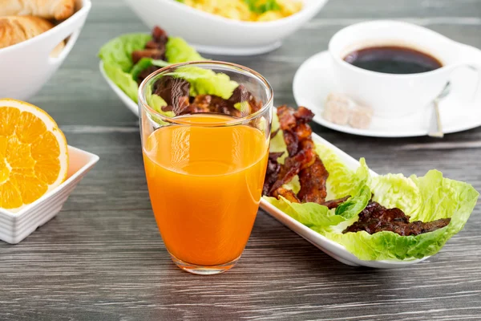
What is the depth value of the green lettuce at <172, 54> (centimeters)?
~62.7 cm

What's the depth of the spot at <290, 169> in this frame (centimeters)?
~51.8 cm

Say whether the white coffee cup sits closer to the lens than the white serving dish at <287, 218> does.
Nope

